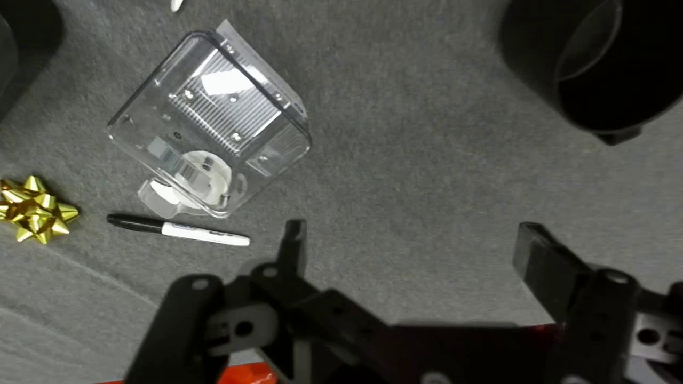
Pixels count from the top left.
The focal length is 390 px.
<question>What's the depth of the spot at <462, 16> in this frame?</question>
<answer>Approx. 28.3 cm</answer>
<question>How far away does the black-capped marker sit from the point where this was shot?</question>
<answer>Approx. 38.4 cm</answer>
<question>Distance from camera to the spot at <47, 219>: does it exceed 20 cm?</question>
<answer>Yep</answer>
